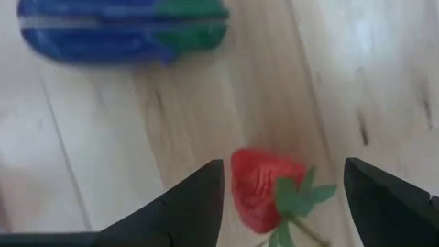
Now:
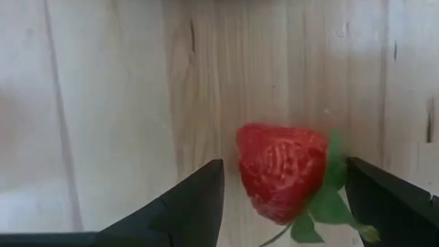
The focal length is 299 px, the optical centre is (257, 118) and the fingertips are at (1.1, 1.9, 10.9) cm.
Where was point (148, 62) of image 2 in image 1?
[131, 129]
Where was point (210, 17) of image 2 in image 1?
[170, 87]
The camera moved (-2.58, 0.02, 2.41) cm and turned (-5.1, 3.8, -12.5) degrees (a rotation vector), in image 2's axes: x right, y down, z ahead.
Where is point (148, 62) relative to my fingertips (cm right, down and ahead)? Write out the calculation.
Match in image 1: (131, 129)
Lens distortion: small
Without the rotation = (131, 129) rotated by (5.1, -3.8, 12.5) degrees = (110, 72)
Disparity in x = 110 − 148 = -38 px
Pixels from centre = 110 − 257 = -147 px
Depth = (focal length × move right − pixels from centre × move ahead) ÷ disparity = (299 × (-2.58) − (-147) × 2.41) ÷ (-38) = (-771.42 − (-354.27)) ÷ (-38) = -417.15 ÷ (-38) = 11.0 cm
Right of the camera = (x − centre x) × depth ÷ focal length = (148 − 257) × 11.0 ÷ 299 = -4.0 cm
Down from the camera = (y − centre y) × depth ÷ focal length = (62 − 118) × 11.0 ÷ 299 = -2.1 cm
Offset = (right, down, depth) − fingertips = (-4.0, -2.1, 11.0) − (1.1, 1.9, 10.9) = (-5.1, -4.0, 0.1) cm
Between the fingers? no
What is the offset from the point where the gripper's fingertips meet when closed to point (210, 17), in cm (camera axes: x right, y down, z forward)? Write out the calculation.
Match in image 1: (170, 87)
Lens distortion: small
Without the rotation = (170, 87) rotated by (5.1, -3.8, 12.5) degrees = (159, 38)
Disparity in x = 159 − 210 = -51 px
Pixels from centre = 159 − 257 = -98 px
Depth = (focal length × move right − pixels from centre × move ahead) ÷ disparity = (299 × (-2.58) − (-98) × 2.41) ÷ (-51) = (-771.42 − (-236.18)) ÷ (-51) = -535.24 ÷ (-51) = 10.5 cm
Right of the camera = (x − centre x) × depth ÷ focal length = (210 − 257) × 10.5 ÷ 299 = -1.7 cm
Down from the camera = (y − centre y) × depth ÷ focal length = (17 − 118) × 10.5 ÷ 299 = -3.5 cm
Offset = (right, down, depth) − fingertips = (-1.7, -3.5, 10.5) − (1.1, 1.9, 10.9) = (-2.8, -5.4, -0.4) cm
Between the fingers? no
